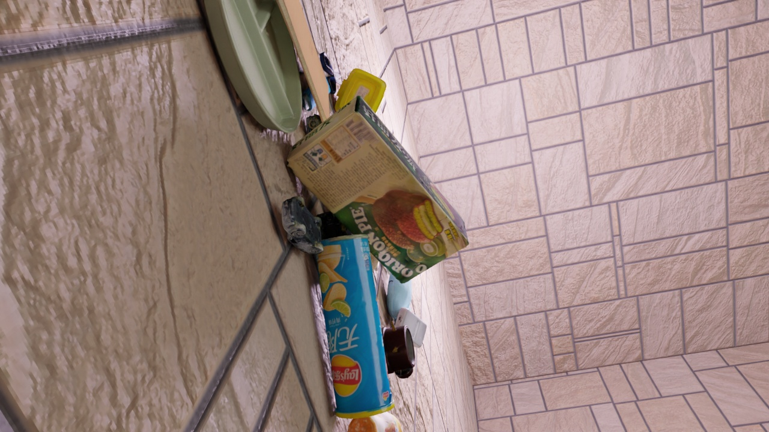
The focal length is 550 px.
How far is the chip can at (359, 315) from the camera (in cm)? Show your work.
Edges: (339, 237), (365, 417)
Physical size across the view ≈ 22.2 cm
Size in the image = √((365 - 339)² + (417 - 237)²) = 182 px
Distance = focal length × physical size / size in the image = 550 × 22.2 / 182 = 67.1 cm
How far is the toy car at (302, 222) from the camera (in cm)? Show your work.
Edges: (292, 197), (315, 254)
Physical size across the view ≈ 7.0 cm
Size in the image = √((315 - 292)² + (254 - 197)²) = 61 px
Distance = focal length × physical size / size in the image = 550 × 7.0 / 61 = 63.1 cm
